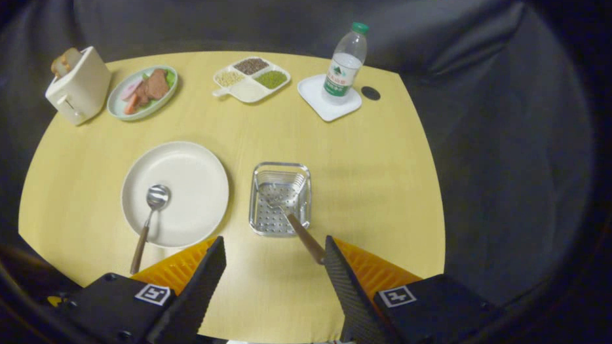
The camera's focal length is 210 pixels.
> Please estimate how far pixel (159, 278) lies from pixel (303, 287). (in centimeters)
Somewhere around 28.1cm.
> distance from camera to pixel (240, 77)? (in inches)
Pixel (240, 77) sits about 18.5in away.
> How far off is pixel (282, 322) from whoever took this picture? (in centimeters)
It's 26.3cm away.
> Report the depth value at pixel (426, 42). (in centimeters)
Approximately 47.3cm.
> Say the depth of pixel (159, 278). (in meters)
About 0.075m.
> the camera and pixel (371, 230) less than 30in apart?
Yes
